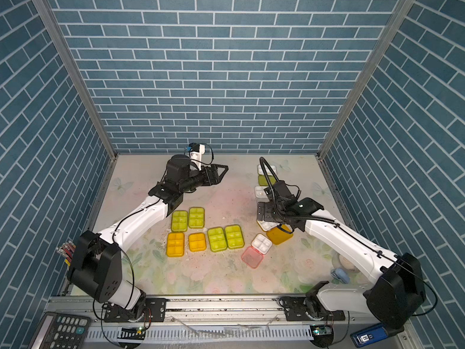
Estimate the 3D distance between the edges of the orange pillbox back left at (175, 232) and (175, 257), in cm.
9.5
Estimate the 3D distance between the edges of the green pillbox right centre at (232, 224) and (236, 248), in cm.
9.8
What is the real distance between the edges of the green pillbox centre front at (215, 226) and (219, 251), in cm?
10.4
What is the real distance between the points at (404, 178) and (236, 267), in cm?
66.7
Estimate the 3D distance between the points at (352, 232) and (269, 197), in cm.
23.0
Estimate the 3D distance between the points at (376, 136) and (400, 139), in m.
0.109
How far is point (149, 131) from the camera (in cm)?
115.1
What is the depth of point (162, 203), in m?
0.578
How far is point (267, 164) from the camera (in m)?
0.734
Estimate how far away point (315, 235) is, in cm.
54.8
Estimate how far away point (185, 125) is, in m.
1.120
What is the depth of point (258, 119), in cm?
108.9
